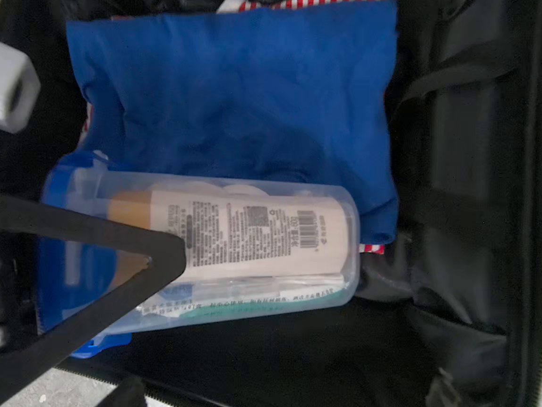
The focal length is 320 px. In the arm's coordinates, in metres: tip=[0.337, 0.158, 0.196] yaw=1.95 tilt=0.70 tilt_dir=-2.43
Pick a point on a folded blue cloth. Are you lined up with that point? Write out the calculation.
Folded blue cloth: pixel (233, 90)
Spot straight below the gripper: (330, 321)
Gap right in the picture ≈ -0.064 m
Gap up in the picture ≈ 0.166 m
Picture right, in the arm's axes = (cos(yaw), sin(yaw)) = (cos(1.95), sin(1.95)) = (-0.370, 0.929)
Picture up, in the arm's axes = (-sin(yaw), cos(yaw)) = (-0.929, -0.370)
Move = gap right × picture right + gap up × picture up = -0.064 × (-0.370, 0.929) + 0.166 × (-0.929, -0.370) = (-0.131, -0.121) m
Target = tip + move = (0.337, 0.158) + (-0.131, -0.121) = (0.206, 0.037) m
Distance to move = √((-0.131)² + (-0.121)²) = 0.178 m
Lined up (within 0.02 m)? 0.178 ≥ 0.02, so no
